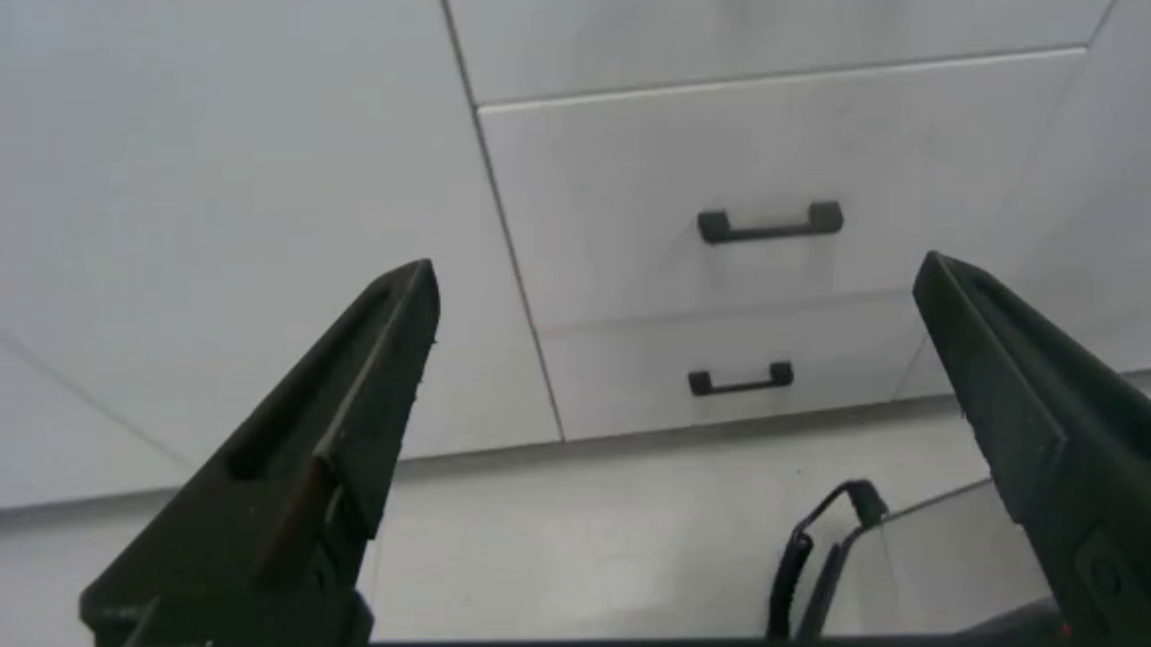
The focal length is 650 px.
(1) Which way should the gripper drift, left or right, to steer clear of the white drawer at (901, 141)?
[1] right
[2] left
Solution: [2]
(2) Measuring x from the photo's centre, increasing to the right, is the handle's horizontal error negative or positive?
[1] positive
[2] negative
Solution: [1]
